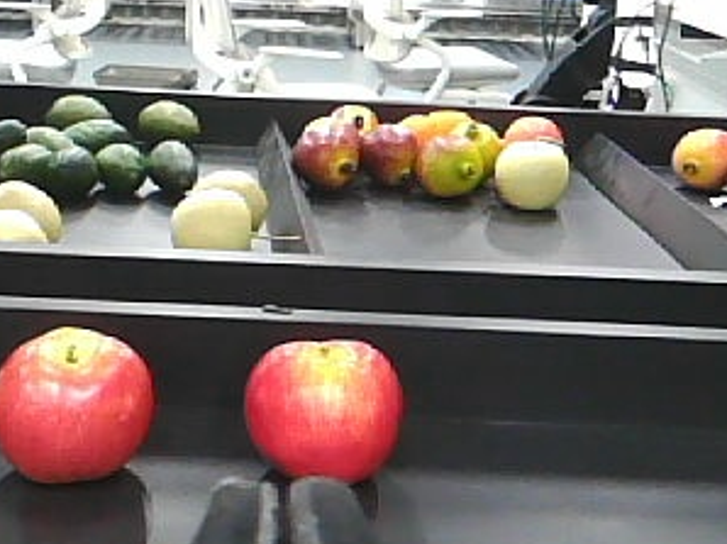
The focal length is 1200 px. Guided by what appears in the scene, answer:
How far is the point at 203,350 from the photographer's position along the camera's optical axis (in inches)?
32.69

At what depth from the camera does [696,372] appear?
85.9 centimetres

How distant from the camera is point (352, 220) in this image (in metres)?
1.30

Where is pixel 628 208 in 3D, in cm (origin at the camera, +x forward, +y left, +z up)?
(142.6, -30.4, 7.3)

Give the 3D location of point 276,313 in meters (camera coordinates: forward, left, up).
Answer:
(0.841, 0.062, -0.029)

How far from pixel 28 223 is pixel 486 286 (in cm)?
38.3

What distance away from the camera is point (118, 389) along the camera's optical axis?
709 millimetres

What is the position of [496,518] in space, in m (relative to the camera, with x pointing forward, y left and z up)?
(0.734, -0.078, -0.148)

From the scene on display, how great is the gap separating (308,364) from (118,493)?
139 millimetres

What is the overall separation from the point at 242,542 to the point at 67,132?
137.2 centimetres

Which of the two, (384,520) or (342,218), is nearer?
(384,520)

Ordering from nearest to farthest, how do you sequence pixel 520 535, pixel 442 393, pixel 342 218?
pixel 520 535, pixel 442 393, pixel 342 218

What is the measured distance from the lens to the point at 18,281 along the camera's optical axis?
922 mm

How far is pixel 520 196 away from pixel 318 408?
28.07 inches

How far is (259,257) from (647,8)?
5.152 feet

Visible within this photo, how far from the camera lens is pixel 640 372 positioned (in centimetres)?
85.8

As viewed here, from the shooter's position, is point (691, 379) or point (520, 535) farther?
point (691, 379)

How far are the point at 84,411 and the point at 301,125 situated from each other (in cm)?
95.3

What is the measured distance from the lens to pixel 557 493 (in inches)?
30.15

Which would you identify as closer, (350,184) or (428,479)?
(428,479)

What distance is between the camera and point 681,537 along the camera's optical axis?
72.7 centimetres

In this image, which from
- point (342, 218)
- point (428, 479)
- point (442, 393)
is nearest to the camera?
point (428, 479)

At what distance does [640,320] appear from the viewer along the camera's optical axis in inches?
37.84
